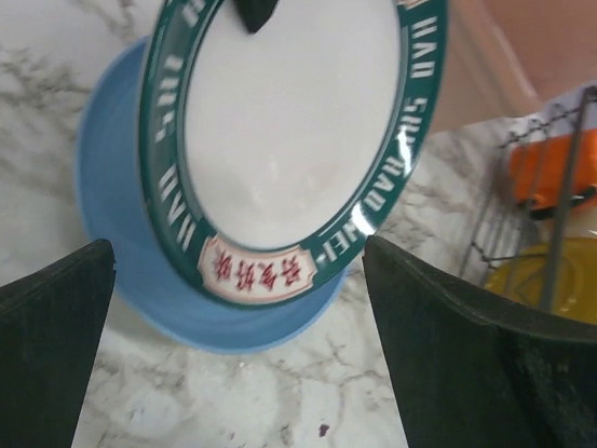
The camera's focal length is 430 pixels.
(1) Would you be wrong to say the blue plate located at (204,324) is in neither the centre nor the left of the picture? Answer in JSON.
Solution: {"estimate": "yes"}
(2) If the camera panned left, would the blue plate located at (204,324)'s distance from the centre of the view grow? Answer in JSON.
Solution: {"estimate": "no"}
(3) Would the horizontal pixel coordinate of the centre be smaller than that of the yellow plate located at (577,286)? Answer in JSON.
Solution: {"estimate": "yes"}
